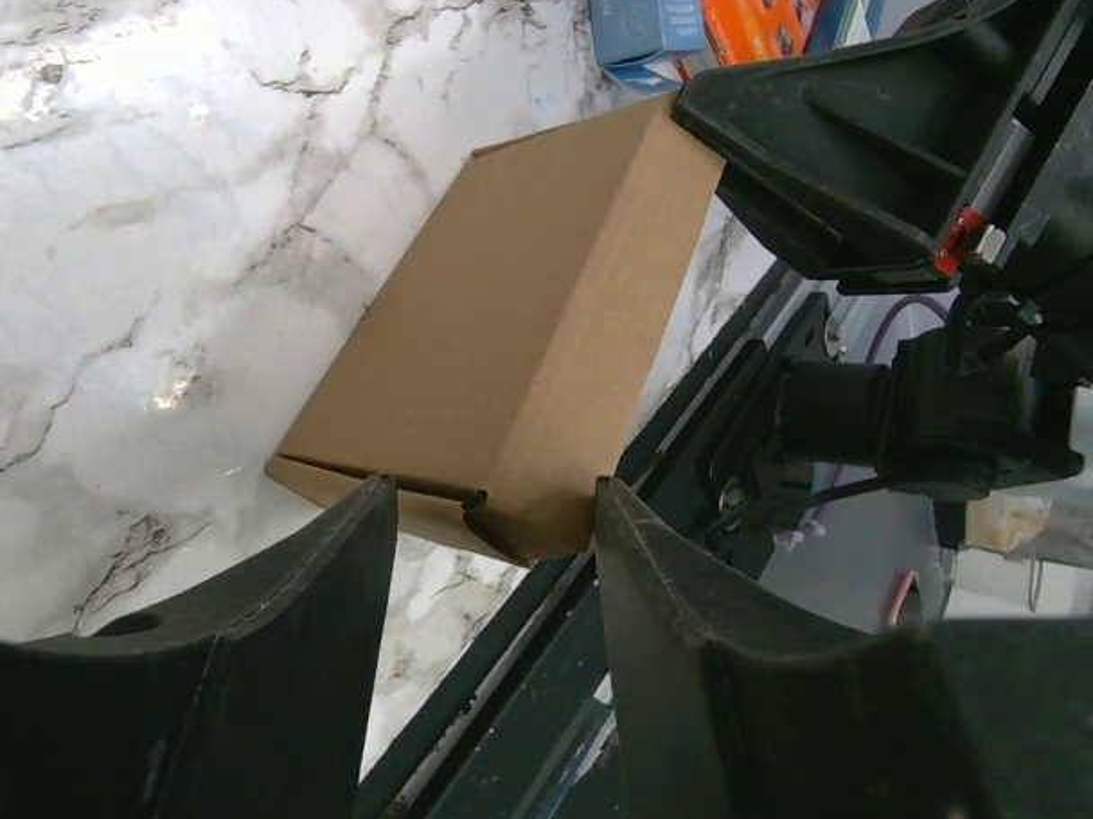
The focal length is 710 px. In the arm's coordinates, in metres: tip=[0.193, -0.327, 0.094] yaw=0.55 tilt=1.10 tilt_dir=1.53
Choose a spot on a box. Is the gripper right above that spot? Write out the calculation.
Box: pixel (488, 381)
Spot straight below the gripper: (492, 492)
Offset right in the image ≈ 0.010 m
Offset up in the image ≈ 0.023 m
Image right, in the arm's axes = (cos(yaw), sin(yaw)) = (cos(0.55), sin(0.55)) = (0.853, 0.523)
Image up, in the arm's axes = (-sin(yaw), cos(yaw)) = (-0.523, 0.853)
Move = offset right × image right + offset up × image up = 0.010 × (0.853, 0.523) + 0.023 × (-0.523, 0.853) = (-0.003, 0.025) m
New position = tip + move = (0.193, -0.327) + (-0.003, 0.025) = (0.190, -0.302) m
Distance to move = √((-0.003)² + 0.025²) = 0.025 m
Lined up (within 0.02 m)? 0.025 ≥ 0.02, so no
